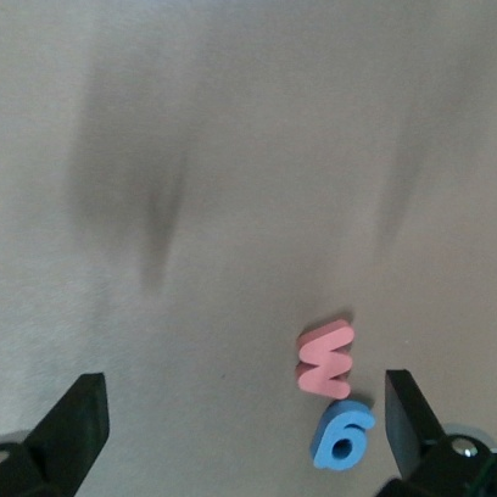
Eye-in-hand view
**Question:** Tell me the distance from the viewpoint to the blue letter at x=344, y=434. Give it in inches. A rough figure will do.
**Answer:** 9

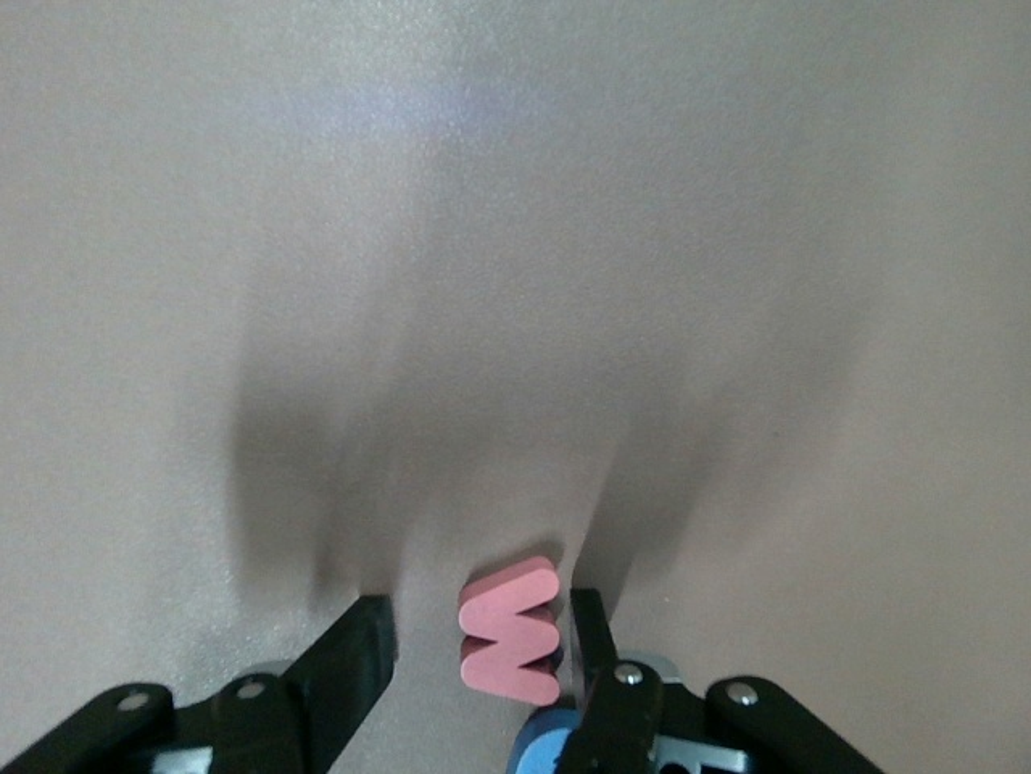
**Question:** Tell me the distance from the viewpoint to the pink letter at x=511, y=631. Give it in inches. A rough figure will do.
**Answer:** 6

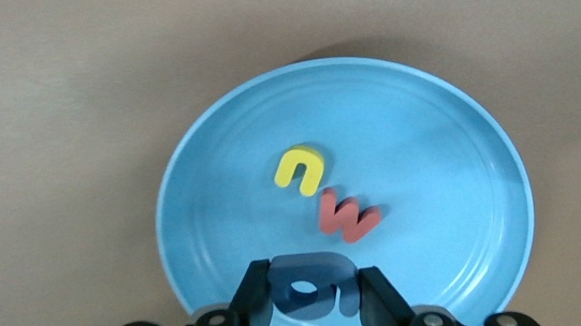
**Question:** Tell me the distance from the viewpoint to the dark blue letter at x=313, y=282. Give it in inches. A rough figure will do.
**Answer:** 6

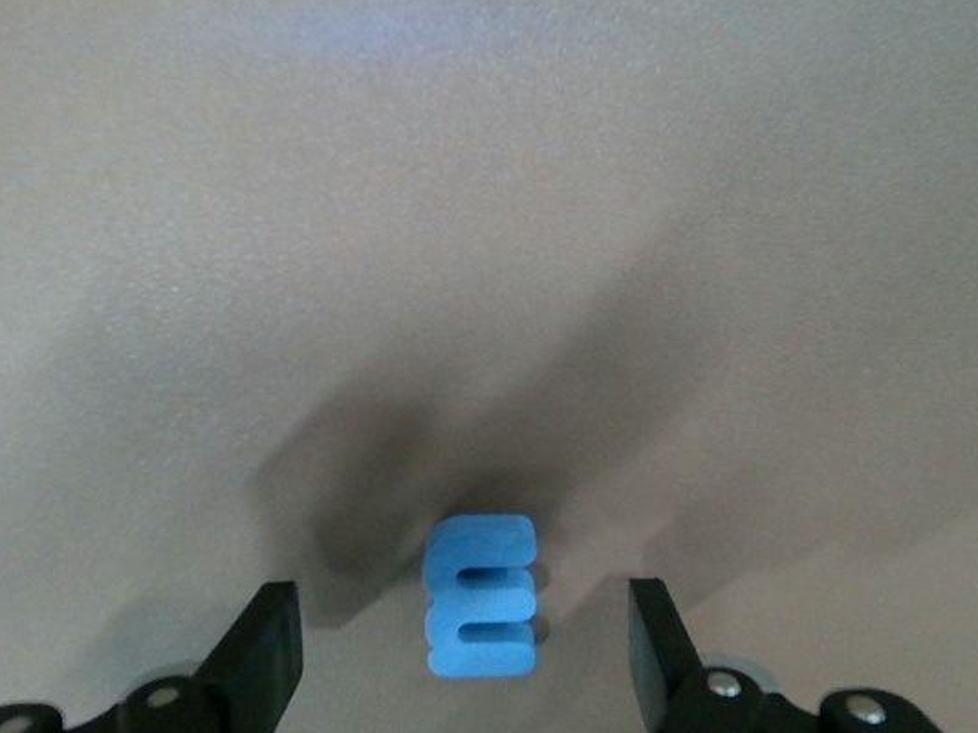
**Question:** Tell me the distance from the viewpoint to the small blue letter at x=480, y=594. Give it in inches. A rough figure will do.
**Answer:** 6

